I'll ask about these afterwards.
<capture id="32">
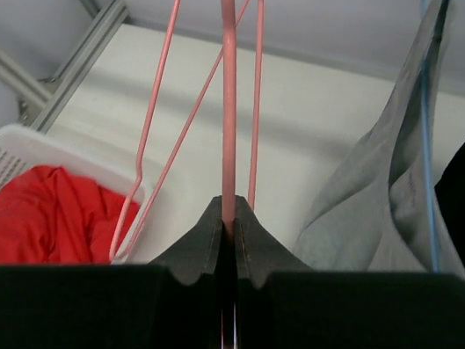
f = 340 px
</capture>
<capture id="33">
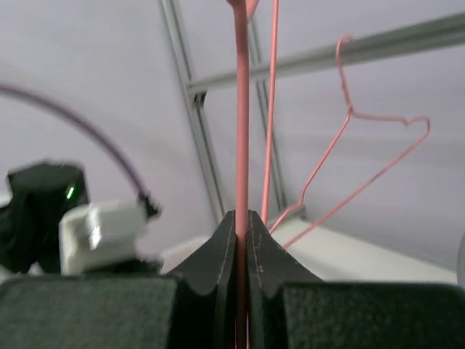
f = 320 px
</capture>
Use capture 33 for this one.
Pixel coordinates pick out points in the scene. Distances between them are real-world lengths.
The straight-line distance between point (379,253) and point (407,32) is 24in.
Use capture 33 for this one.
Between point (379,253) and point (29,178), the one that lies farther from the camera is point (379,253).
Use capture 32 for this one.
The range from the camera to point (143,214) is 20in.
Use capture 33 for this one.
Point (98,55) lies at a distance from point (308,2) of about 20in.
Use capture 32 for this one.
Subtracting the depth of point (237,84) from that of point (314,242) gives -9in.
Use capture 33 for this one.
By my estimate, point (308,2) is 31in from the camera.
